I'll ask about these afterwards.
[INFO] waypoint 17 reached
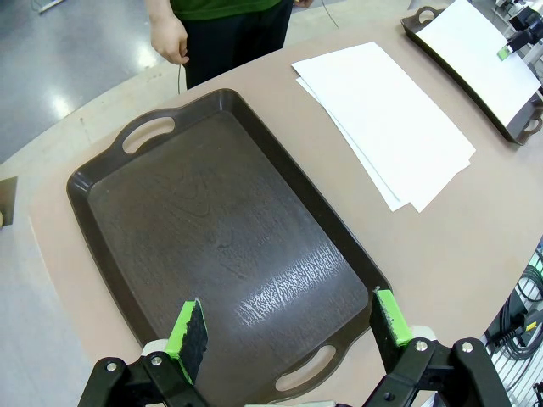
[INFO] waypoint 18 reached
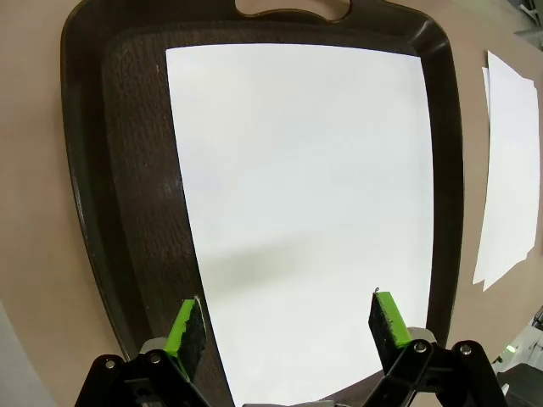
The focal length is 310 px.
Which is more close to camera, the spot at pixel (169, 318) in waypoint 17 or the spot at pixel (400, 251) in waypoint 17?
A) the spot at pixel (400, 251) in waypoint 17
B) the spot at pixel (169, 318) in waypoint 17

B)

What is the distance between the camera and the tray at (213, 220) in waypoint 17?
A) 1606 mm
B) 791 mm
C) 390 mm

C)

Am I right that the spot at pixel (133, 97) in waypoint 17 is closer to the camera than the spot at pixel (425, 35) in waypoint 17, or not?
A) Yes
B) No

B)

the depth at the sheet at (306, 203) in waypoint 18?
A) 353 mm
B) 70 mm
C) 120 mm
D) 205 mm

D)

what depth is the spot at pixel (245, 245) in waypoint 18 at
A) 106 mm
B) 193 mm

B)

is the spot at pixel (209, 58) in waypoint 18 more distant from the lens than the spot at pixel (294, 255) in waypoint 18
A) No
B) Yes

A)

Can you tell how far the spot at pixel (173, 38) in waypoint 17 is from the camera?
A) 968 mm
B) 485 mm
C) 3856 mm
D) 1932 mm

B)

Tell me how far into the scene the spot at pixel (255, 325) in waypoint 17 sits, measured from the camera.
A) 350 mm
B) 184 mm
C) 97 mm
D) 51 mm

A)

